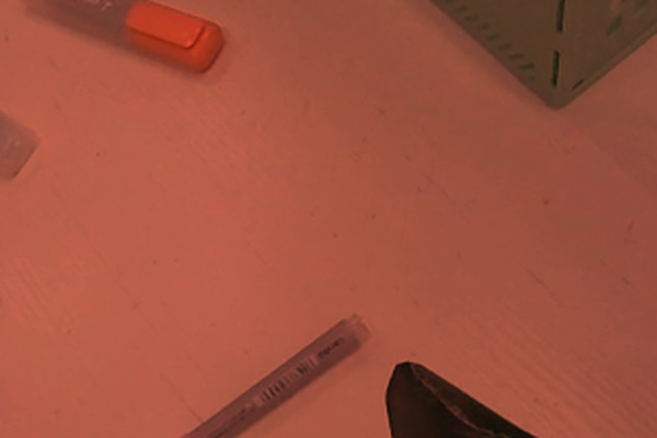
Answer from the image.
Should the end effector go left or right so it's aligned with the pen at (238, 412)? right
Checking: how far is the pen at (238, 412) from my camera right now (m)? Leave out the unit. 0.316
